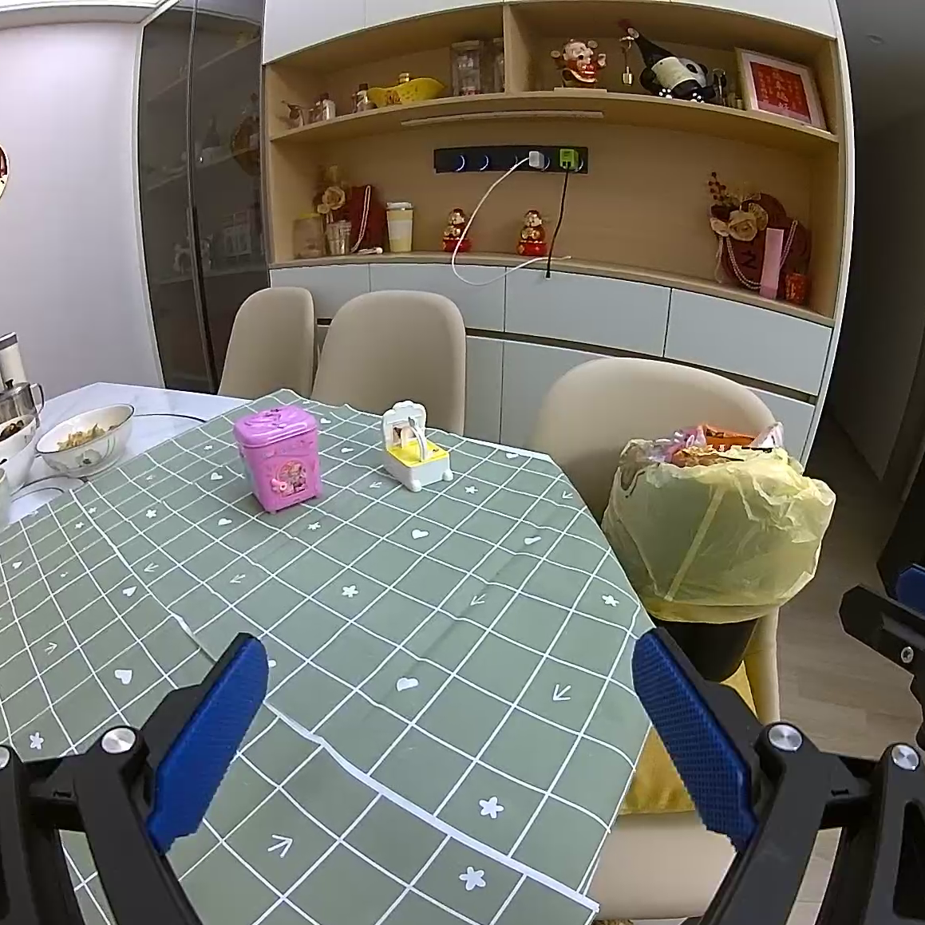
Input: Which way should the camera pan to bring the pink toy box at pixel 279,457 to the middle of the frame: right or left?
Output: left
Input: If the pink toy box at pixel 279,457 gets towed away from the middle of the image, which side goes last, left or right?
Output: right
